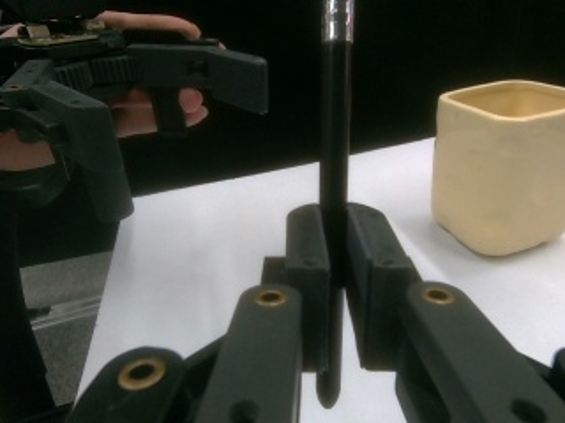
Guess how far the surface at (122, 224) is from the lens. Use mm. That's 398 millimeters.
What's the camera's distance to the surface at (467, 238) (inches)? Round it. About 11 inches.
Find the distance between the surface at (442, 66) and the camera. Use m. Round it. The surface at (442, 66) sits about 0.96 meters away.
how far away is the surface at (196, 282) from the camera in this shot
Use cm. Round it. 30 centimeters.
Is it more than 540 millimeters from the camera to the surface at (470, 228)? No.
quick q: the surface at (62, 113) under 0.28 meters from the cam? Yes.
